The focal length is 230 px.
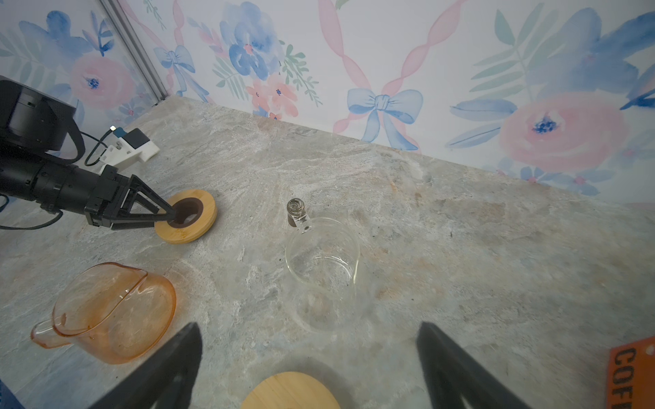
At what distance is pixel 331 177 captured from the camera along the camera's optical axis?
1.457 feet

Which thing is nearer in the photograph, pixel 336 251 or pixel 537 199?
pixel 336 251

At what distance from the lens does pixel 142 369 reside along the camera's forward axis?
0.228 ft

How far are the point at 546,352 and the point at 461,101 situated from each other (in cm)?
34.3

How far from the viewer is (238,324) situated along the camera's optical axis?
0.302 metres

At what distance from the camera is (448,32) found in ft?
1.100

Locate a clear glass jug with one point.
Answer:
[322,269]

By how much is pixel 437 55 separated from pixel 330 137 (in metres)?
0.234

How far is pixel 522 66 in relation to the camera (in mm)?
325

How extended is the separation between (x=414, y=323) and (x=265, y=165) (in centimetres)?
36.5

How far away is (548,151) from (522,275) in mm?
212

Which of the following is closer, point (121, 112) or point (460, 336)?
point (460, 336)

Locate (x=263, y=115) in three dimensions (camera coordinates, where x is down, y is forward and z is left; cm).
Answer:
(-22.1, 60.9, 12.3)

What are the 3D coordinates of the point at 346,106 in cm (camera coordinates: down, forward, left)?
(-19.3, 48.7, -7.8)

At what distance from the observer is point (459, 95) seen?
0.381 metres

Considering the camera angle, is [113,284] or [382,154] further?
[382,154]

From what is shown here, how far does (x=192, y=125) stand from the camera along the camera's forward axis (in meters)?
0.592

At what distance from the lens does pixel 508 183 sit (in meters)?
0.400
